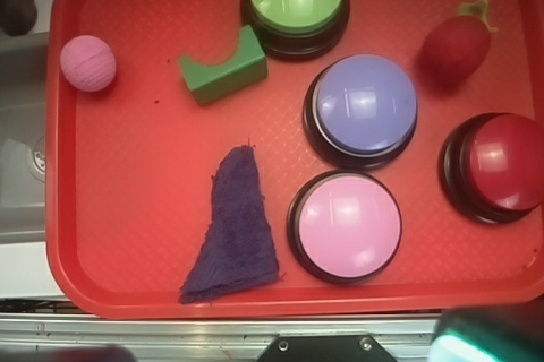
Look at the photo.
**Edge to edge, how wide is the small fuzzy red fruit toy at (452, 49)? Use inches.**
2.2 inches wide.

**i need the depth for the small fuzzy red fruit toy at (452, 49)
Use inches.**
I'd estimate 10.1 inches.

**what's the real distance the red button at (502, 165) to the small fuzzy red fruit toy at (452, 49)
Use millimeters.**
Around 90 millimeters.

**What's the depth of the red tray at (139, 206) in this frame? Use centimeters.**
I'd say 29.5 centimeters.

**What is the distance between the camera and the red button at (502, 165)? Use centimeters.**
I'd estimate 26.2 centimeters.

